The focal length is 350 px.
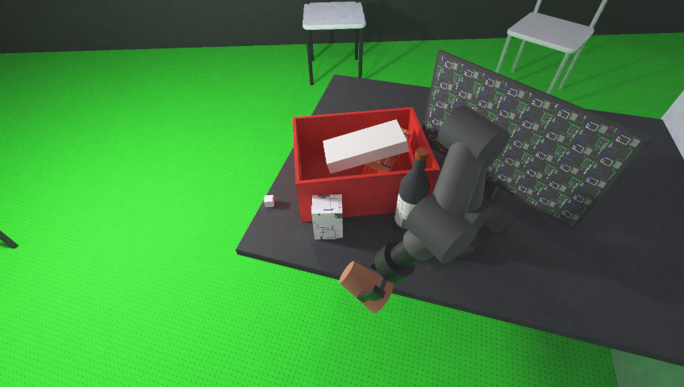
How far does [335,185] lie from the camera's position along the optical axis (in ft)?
3.178

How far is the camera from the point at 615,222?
1058 mm

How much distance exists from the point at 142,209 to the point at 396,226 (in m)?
1.559

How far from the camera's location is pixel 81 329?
150.0 centimetres

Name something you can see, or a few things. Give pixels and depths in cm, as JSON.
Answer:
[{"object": "monitor", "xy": [540, 147], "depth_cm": 86.7}, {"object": "bottle", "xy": [411, 190], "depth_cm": 88.7}, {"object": "box", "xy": [327, 216], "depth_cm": 94.7}]

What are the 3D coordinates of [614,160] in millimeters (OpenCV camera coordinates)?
(588, -72, 758)

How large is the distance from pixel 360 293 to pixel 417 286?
216mm

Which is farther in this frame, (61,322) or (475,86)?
(61,322)

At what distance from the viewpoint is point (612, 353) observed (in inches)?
55.30

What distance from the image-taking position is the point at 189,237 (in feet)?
5.940

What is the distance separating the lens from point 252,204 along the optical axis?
6.413 ft

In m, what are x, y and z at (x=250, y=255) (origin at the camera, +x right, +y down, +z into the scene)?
(-0.264, 0.180, 1.011)

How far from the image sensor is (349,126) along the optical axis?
118.5 centimetres

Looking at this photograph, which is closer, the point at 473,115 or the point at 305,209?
the point at 473,115

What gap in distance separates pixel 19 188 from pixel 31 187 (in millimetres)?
63

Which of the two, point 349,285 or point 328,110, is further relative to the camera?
point 328,110

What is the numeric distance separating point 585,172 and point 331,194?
0.621m

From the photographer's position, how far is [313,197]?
38.33 inches
